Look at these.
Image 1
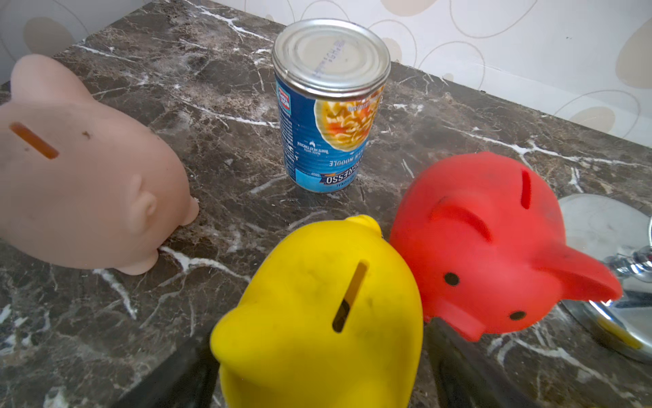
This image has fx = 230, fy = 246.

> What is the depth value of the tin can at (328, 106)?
The tin can at (328, 106) sits about 15.0 centimetres away.
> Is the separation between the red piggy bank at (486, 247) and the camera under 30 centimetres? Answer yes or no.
Yes
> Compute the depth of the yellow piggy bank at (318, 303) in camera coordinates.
Roughly 9.3 centimetres from the viewpoint.
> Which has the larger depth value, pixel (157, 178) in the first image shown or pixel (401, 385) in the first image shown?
Pixel (157, 178) in the first image shown lies farther out.
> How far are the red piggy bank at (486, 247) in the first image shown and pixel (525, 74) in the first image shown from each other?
My estimate is 38.1 centimetres.
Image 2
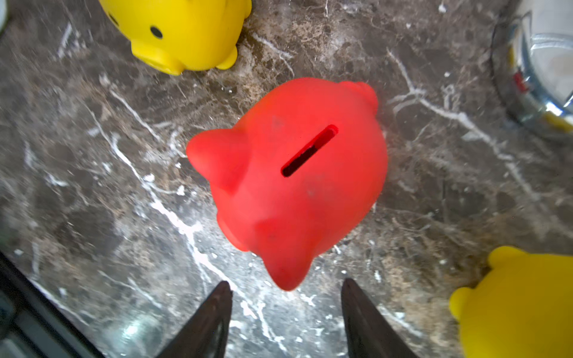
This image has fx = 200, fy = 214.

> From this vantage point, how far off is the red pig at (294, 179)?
It's about 9.1 centimetres away.
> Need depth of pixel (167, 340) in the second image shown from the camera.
Roughly 21.0 centimetres from the viewpoint.
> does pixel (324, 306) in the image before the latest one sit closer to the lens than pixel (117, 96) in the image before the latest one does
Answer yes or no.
Yes
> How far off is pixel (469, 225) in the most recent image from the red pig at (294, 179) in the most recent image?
Best guess: 18.2 centimetres.
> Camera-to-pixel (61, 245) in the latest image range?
23.0 centimetres, roughly.
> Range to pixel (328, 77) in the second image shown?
I'd estimate 19.4 centimetres.
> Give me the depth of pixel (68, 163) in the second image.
The camera is 23.1 centimetres from pixel (68, 163) in the second image.
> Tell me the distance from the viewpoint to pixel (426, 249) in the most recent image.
17.9 centimetres, roughly.
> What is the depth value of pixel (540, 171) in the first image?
27.9 centimetres, roughly.
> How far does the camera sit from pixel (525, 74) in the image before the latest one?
Pixel (525, 74) in the image before the latest one sits about 34.7 centimetres away.
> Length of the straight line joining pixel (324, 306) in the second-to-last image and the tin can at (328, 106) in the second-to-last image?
Best guess: 11.4 centimetres.
